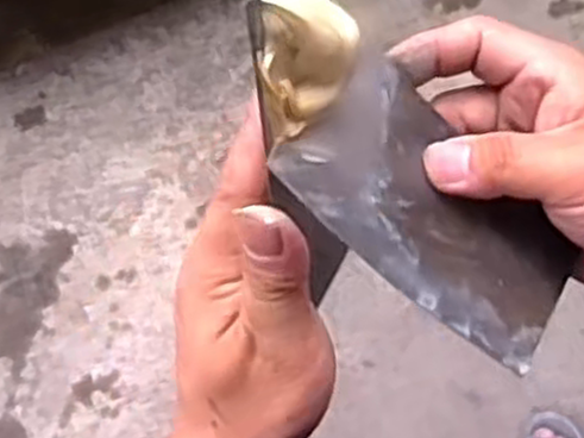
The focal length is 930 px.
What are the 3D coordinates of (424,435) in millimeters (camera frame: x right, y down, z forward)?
(194, 317, 1344)

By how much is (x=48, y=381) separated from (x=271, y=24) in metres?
1.24

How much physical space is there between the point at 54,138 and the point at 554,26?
2.743 ft

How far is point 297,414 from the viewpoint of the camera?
321mm

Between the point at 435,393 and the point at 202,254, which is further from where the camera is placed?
the point at 435,393

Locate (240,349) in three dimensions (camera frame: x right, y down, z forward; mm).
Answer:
(-17, 44, 316)

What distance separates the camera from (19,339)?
1447 millimetres

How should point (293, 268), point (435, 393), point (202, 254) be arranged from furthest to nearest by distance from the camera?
1. point (435, 393)
2. point (202, 254)
3. point (293, 268)

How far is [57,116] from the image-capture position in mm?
1530

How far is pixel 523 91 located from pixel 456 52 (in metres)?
0.03

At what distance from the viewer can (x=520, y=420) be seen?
1.34 metres

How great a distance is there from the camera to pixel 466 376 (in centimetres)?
134.9

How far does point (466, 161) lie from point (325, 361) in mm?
90

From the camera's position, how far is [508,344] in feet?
1.10

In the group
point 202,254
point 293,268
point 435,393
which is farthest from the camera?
point 435,393

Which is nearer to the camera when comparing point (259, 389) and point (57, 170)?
point (259, 389)

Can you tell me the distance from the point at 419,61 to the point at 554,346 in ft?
3.74

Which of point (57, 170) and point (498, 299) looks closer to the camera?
point (498, 299)

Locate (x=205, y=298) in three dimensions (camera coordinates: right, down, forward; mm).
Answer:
(-30, 28, 325)

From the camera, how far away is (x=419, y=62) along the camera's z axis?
0.35 meters

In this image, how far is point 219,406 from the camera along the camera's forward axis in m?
0.32

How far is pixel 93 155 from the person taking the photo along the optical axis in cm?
150.6
